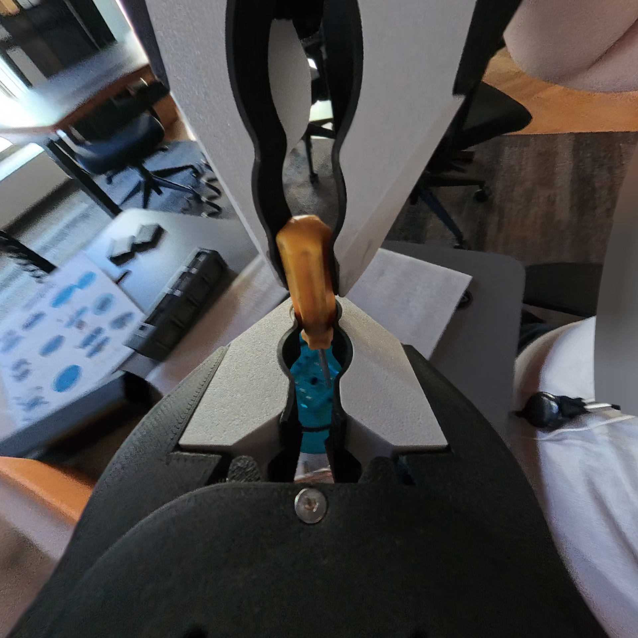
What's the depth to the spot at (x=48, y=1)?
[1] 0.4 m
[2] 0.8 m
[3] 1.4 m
3
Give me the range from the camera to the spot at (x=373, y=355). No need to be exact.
0.1 m
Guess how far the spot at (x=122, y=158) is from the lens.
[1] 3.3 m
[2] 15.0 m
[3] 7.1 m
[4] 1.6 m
4
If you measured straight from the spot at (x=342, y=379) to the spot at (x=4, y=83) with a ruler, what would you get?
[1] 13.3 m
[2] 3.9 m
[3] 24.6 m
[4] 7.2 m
2
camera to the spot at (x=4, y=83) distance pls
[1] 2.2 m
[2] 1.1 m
1
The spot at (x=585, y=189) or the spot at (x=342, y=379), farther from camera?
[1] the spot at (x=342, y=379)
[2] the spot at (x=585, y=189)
2
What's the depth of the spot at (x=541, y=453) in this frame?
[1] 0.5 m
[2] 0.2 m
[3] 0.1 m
2
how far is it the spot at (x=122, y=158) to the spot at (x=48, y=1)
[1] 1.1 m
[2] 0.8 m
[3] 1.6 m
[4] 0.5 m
2
